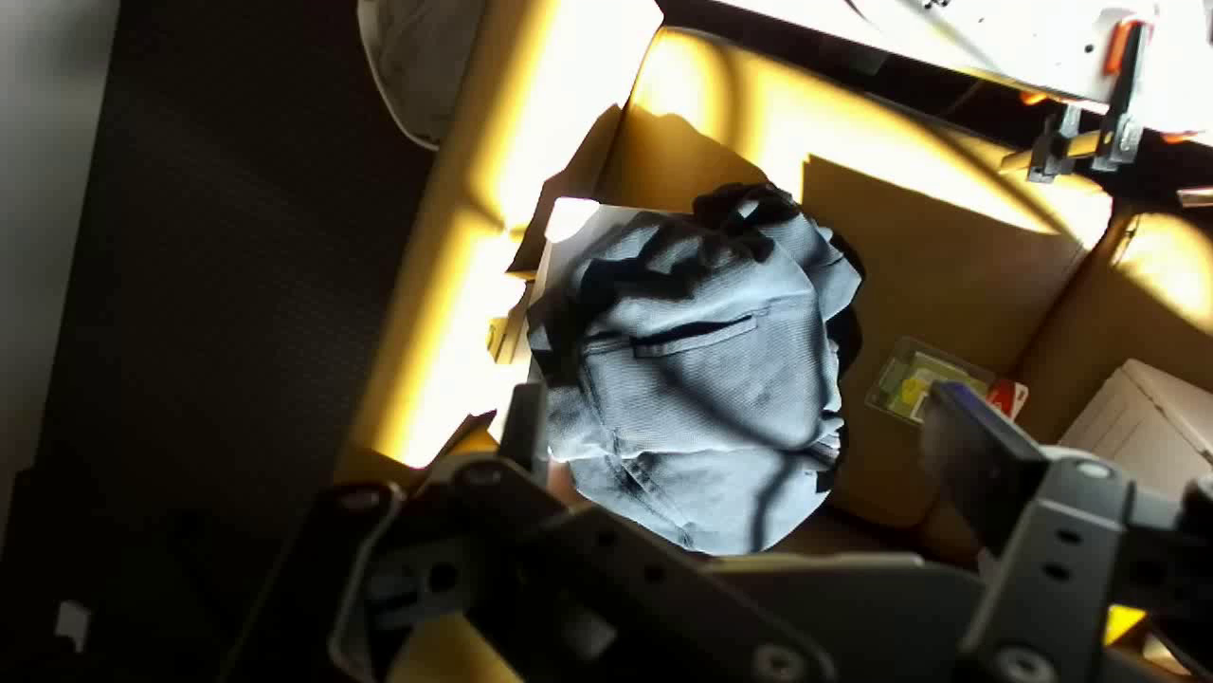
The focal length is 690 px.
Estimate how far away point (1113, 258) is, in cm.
76.9
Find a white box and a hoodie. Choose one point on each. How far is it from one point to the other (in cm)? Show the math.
White box: at (1137, 418), depth: about 68.8 cm
Hoodie: at (711, 379), depth: about 65.5 cm
Offset across the image: about 42.8 cm
Depth offset = 68.8 - 65.5 = 3.3 cm
Straight-line distance = sqrt(offset across the image^2 + depth offset^2) = sqrt(42.8^2 + 3.3^2) = 42.9 cm
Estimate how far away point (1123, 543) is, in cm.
9.3
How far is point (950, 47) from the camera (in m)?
0.543
